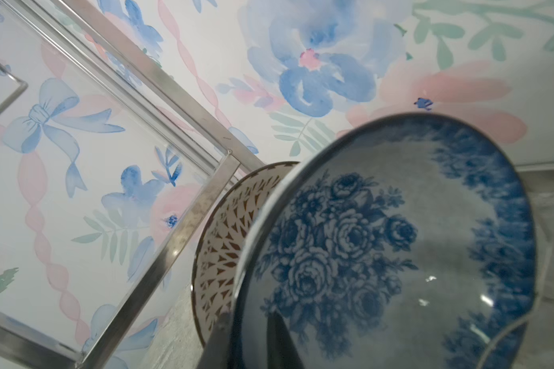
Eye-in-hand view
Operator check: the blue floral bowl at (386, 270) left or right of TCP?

right

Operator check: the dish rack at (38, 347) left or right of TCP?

left

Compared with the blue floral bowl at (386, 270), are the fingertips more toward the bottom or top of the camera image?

bottom

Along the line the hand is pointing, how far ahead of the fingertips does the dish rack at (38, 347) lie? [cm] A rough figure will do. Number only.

3

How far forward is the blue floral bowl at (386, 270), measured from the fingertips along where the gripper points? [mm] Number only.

28

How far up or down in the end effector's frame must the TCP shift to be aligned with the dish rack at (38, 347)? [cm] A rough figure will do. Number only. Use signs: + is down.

6

